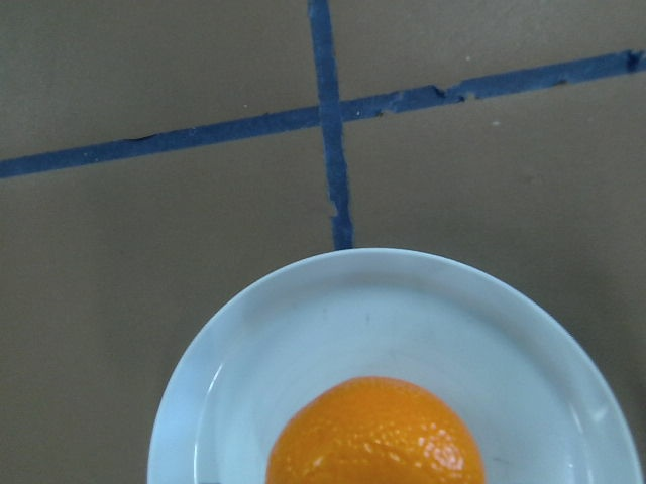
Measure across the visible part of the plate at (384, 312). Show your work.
Real span ≈ 16.3 cm
Opposite edges: (177, 366), (595, 366)
Span in pixels = 595 - 177 = 418 px
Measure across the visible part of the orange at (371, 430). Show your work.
Real span ≈ 7.2 cm
Opposite edges: (284, 430), (468, 430)
Span in pixels = 468 - 284 = 184 px
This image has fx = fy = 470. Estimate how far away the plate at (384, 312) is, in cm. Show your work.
Depth = focal length × real span / span in pixels = 470 × 16.3 / 418 = 18.3 cm
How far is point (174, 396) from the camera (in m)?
0.20
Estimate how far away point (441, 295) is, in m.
0.19
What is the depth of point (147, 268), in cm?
22.6
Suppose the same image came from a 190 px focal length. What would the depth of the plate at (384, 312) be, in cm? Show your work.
Depth = focal length × real span / span in pixels = 190 × 16.3 / 418 = 7.4 cm
